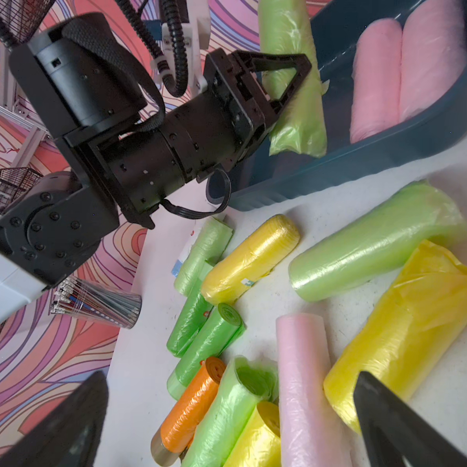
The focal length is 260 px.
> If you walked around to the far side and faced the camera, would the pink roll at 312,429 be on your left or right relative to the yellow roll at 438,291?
right
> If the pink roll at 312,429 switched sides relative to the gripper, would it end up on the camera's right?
no
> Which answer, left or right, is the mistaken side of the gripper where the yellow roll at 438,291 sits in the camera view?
left
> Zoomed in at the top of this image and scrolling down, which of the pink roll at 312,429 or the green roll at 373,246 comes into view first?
the green roll
